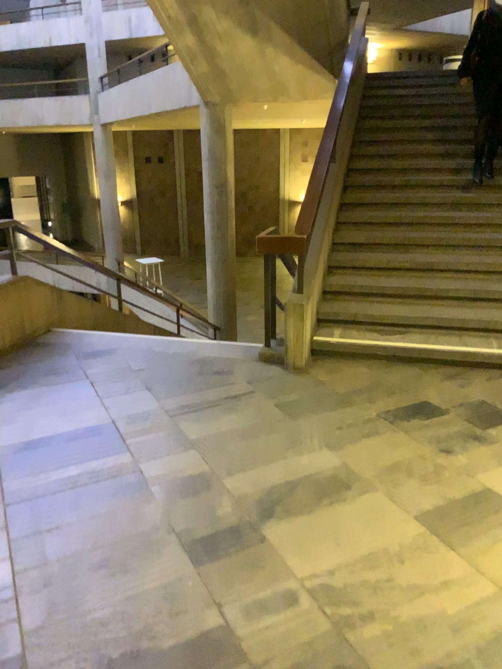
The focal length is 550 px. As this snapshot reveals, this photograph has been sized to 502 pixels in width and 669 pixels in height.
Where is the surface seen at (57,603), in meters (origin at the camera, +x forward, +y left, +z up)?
(1.89, 0.66, -0.94)

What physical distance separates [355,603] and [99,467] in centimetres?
139

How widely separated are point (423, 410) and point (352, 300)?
54.5 inches

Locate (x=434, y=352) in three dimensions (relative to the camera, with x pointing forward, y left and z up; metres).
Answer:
(3.99, -1.33, -0.19)

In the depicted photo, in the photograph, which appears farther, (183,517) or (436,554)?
(183,517)

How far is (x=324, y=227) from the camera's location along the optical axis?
4.04 metres

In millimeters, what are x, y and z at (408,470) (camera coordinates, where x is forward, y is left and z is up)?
(2650, -756, -686)

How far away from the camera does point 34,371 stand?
393 centimetres

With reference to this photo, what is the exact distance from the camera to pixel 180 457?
2.78m

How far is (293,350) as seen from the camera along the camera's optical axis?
12.4ft

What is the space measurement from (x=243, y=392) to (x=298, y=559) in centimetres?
155

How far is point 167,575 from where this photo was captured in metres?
2.01

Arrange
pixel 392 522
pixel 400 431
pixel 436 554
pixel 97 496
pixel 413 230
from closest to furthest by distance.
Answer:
pixel 436 554
pixel 392 522
pixel 97 496
pixel 400 431
pixel 413 230

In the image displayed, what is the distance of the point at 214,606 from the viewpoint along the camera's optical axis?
1.87m

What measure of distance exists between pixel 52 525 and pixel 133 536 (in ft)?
1.16

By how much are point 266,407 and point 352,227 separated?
2.24m

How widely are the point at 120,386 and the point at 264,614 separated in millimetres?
2095

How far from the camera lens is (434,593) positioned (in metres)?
1.92

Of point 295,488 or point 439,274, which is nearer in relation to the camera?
point 295,488

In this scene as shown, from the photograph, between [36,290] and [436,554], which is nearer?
[436,554]

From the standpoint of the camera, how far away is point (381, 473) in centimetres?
263

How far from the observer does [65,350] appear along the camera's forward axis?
14.2ft

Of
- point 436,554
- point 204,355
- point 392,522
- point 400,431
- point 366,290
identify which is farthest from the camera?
point 366,290
